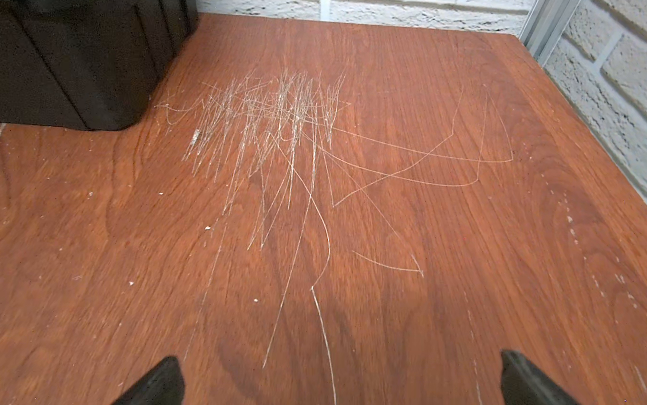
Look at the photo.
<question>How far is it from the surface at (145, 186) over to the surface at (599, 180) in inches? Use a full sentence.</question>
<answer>The vector from the surface at (145, 186) to the surface at (599, 180) has a length of 14 inches.</answer>
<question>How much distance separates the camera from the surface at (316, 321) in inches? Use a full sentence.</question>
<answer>The distance between the lens and the surface at (316, 321) is 7 inches.</answer>
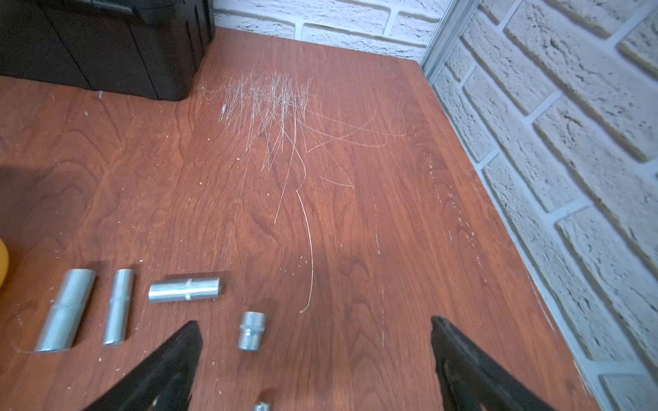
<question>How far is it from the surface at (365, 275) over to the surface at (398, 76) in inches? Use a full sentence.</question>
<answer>The vector from the surface at (365, 275) to the surface at (398, 76) has a length of 15 inches.</answer>
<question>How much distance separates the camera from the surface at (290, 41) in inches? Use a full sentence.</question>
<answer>The distance between the lens and the surface at (290, 41) is 16 inches.</answer>
